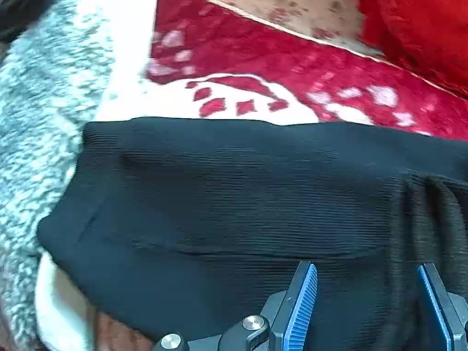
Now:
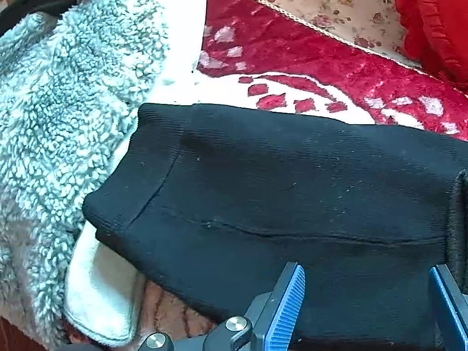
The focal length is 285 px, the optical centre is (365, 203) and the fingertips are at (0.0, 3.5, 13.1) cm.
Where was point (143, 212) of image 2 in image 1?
[83, 237]
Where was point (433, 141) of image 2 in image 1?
[377, 137]
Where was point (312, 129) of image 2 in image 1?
[246, 134]
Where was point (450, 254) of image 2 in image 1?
[390, 267]
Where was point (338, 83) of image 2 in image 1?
[284, 79]
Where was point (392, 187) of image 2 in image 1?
[323, 194]
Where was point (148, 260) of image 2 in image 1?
[93, 285]
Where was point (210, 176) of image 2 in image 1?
[146, 194]
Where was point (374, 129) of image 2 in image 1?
[312, 128]
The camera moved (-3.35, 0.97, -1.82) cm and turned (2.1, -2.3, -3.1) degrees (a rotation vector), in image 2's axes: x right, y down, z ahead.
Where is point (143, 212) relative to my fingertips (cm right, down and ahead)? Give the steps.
Same point in image 1: (83, 237)
Lens distortion: too large to triangulate
Depth by eye ≈ 12.9 cm
Right of the camera ≈ -12.9 cm
Down from the camera ≈ 0.5 cm
Offset = (right, down, depth) - fingertips = (-12.9, 0.5, 12.9) - (0.0, 3.5, 13.1) = (-12.9, -3.0, -0.2) cm
Between the fingers? no
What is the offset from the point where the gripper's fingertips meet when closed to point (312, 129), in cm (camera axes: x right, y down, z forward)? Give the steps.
Same point in image 1: (246, 134)
Lens distortion: too large to triangulate
Depth by eye ≈ 18.0 cm
Right of the camera ≈ -3.4 cm
Down from the camera ≈ -4.9 cm
Offset = (right, down, depth) - fingertips = (-3.4, -4.9, 18.0) - (0.0, 3.5, 13.1) = (-3.4, -8.4, 4.9) cm
Between the fingers? no
